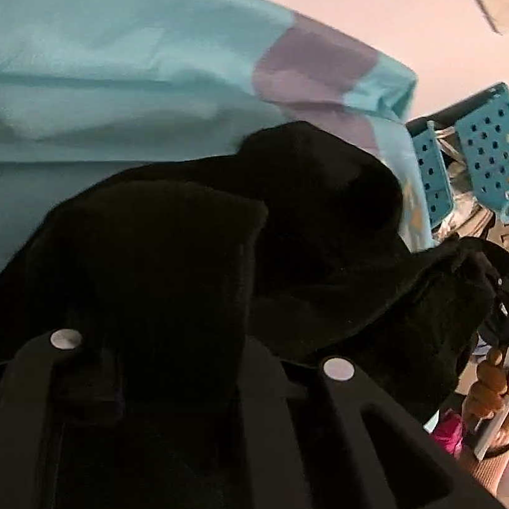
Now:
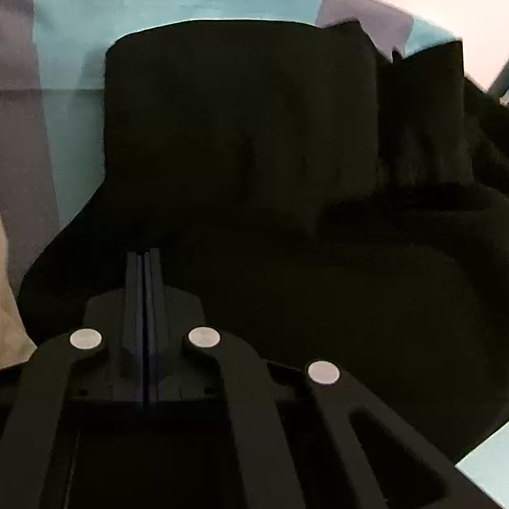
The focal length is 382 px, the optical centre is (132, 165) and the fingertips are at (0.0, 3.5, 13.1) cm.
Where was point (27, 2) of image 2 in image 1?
out of view
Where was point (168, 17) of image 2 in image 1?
[102, 34]
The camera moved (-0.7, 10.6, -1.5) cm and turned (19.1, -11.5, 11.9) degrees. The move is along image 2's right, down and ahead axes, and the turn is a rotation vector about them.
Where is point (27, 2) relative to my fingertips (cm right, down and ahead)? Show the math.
In image 1: out of view, so can't triangulate
Estimated depth ≈ 23.0 cm
Right of the camera ≈ -7.0 cm
Down from the camera ≈ -10.8 cm
Offset = (right, down, depth) - fingertips = (-7.0, -10.8, 23.0) - (0.0, 3.5, 13.1) = (-7.0, -14.3, 9.9) cm
Would closing now pinch that exact spot? no
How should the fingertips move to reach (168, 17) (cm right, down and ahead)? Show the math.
In image 1: (102, 34)
Lens distortion: small
Without the rotation = (102, 34) rotated by (-19.1, 11.5, -11.9) degrees = (167, 166)
Disparity in y = 166 - 17 = 149 px
Pixels from centre = 166 - 165 = 1 px
Depth = (focal length · move down - pixels from centre · move ahead) / disparity = (382 · 10.6 - 1 · (-1.5)) / 149 = (4049.2 - (-1.5)) / 149 = 4050.7 / 149 = 27.2 cm
Right of the camera ≈ 2.7 cm
Down from the camera ≈ -11.2 cm
Offset = (right, down, depth) - fingertips = (2.7, -11.2, 27.2) - (0.0, 3.5, 13.1) = (2.7, -14.7, 14.1) cm
Would closing now pinch that exact spot? no
